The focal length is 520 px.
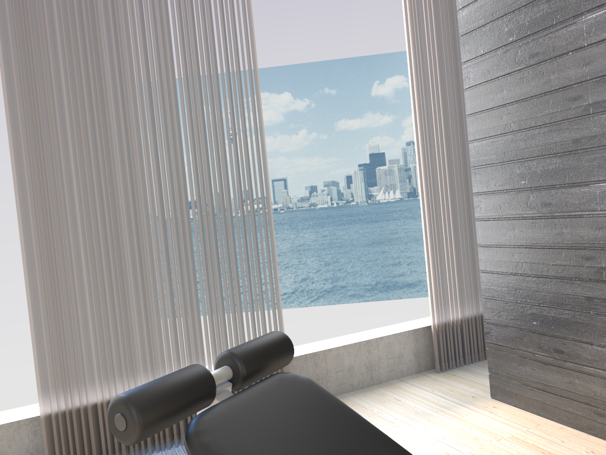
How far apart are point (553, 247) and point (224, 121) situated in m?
31.1

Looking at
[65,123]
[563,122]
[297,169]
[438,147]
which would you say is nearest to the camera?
[563,122]

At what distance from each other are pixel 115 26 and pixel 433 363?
2465 mm

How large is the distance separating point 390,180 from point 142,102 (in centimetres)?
2977

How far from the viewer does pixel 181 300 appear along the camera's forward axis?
2.40 m

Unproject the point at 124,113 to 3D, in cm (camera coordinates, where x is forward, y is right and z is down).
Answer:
(232, -79, -50)

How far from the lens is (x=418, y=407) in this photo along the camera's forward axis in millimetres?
2566

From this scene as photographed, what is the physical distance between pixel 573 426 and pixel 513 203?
964mm

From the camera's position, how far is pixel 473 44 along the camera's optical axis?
2.46 meters

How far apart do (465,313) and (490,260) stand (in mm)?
723

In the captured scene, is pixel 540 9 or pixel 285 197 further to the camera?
pixel 285 197

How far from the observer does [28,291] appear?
83.7 inches

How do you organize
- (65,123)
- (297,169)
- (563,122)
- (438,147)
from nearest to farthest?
(563,122)
(65,123)
(438,147)
(297,169)

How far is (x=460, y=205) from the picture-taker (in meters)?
3.12

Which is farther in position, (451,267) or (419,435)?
(451,267)

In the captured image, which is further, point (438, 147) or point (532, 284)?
point (438, 147)

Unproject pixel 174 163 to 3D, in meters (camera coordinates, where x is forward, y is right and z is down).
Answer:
(2.39, -0.58, -0.29)

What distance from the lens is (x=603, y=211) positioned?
1.97 m

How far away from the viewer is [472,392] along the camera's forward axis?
2.69 metres

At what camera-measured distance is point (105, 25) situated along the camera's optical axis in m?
2.27

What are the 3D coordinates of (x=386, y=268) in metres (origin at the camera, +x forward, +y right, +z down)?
(31.67, 5.02, 2.45)

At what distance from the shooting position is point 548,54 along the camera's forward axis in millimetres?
2107

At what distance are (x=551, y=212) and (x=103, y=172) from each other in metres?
1.90
